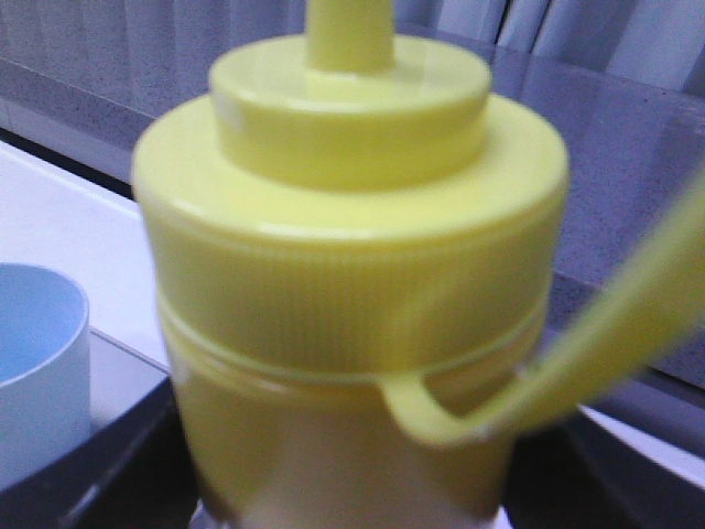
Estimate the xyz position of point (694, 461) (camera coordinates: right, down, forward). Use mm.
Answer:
(223, 135, 353)

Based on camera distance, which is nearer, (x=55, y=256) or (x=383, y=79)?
(x=383, y=79)

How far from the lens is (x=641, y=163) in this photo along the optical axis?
522mm

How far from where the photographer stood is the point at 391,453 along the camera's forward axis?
72 mm

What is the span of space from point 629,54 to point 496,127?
2.990ft

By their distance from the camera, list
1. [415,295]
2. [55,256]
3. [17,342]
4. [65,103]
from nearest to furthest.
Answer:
[415,295] → [17,342] → [55,256] → [65,103]

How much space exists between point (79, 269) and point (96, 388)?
6.68 inches

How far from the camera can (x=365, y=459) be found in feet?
0.236

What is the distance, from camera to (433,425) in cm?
7.1

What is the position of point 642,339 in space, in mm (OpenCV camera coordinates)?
(34, 10, 64)

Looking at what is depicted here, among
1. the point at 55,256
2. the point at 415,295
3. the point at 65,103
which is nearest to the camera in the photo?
the point at 415,295

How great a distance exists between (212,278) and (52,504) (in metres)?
0.035

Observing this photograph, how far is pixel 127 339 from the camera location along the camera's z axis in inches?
14.86

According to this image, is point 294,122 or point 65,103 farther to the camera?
point 65,103

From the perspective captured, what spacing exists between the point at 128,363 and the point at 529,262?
29.4 cm

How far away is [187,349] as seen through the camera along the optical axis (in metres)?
0.073

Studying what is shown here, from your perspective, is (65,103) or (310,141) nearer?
(310,141)

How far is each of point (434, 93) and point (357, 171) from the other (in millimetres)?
14

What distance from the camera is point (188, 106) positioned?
84 millimetres

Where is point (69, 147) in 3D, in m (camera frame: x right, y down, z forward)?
(-0.280, -0.105, 0.548)

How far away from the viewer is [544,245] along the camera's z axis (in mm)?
68

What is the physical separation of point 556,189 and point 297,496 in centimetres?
5.4

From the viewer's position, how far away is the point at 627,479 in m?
0.072
